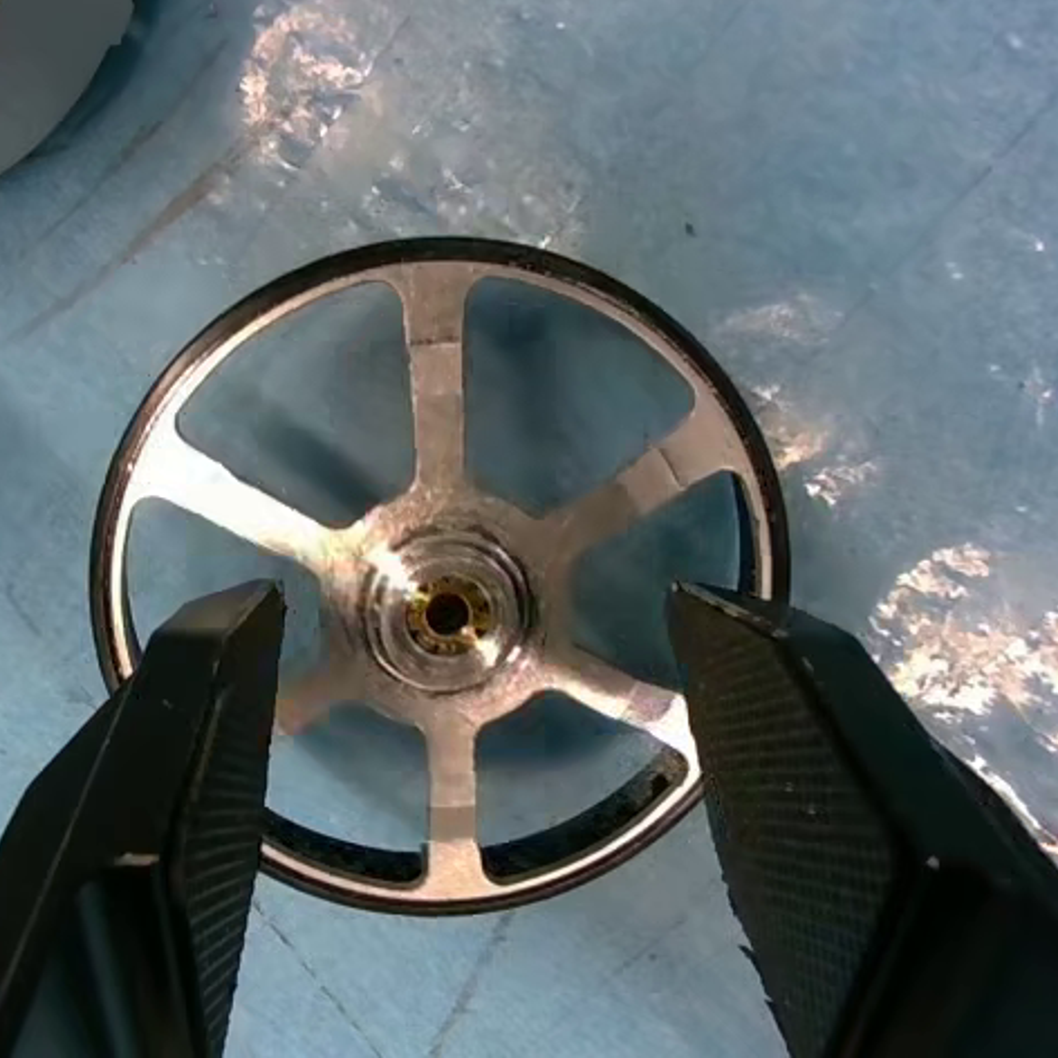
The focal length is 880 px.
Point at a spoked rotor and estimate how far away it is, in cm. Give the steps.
Pixel: (449, 610)
Endpoints: (231, 311), (669, 824)
Size in the image = √((669 − 231)² + (824 − 311)²) = 675 px
True size ≈ 9.0 cm
Distance from the camera = focal length × true size ÷ size in the image = 880 × 9.0 ÷ 675 = 11.7 cm
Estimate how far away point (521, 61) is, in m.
0.11
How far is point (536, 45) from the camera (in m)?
0.11
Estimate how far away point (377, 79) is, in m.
0.12
